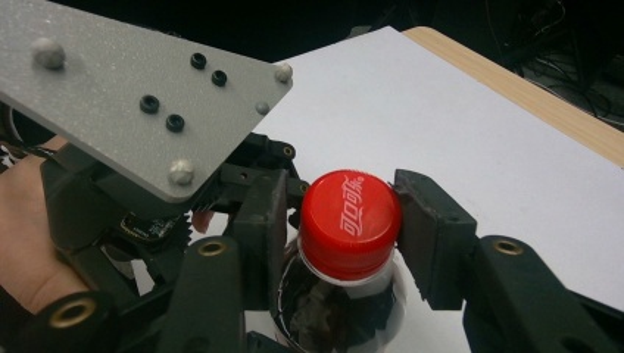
[request] Is the gripper opening of 80 mm wide enough to fit around the red cap near (349, 227)? Return JSON.
[reply] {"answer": true}
[request] To place the red cap near (349, 227) at the bottle near (340, 294), would a person move it down or up in the picture? Return JSON.
[reply] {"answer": "down"}
